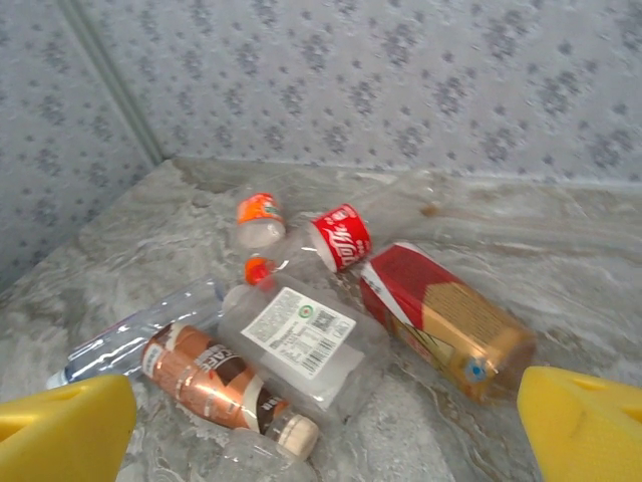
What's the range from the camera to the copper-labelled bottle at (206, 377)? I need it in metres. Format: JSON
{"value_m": 0.310}
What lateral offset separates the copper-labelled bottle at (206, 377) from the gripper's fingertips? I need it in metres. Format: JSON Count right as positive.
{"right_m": -0.093}
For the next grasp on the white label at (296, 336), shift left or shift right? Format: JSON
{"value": "left"}
